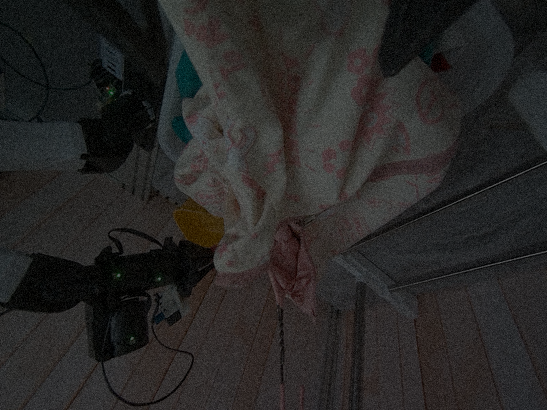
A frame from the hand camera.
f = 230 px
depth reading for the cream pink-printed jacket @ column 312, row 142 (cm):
15.5
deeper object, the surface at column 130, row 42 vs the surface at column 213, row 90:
surface at column 213, row 90
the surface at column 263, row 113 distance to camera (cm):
13.0
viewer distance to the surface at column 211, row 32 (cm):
10.2
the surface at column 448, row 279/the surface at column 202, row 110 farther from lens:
surface at column 448, row 279
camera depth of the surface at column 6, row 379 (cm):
43.2
